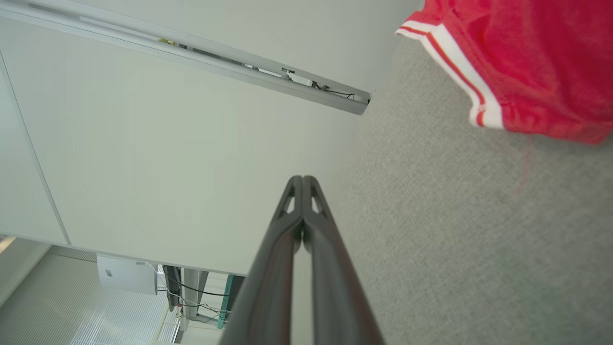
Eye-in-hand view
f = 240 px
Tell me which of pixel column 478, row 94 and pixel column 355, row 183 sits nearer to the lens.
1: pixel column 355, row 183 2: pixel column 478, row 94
2: pixel column 478, row 94
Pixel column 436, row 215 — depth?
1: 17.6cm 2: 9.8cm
1: 17.6cm
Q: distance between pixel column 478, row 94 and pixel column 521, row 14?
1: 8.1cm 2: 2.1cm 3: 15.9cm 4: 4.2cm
4: 4.2cm
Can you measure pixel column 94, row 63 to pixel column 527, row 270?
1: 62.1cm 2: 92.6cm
2: 92.6cm
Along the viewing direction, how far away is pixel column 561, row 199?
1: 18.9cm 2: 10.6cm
2: 10.6cm
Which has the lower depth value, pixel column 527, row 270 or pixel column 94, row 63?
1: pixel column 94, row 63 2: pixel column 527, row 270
2: pixel column 527, row 270
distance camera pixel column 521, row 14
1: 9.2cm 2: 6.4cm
1: 9.2cm
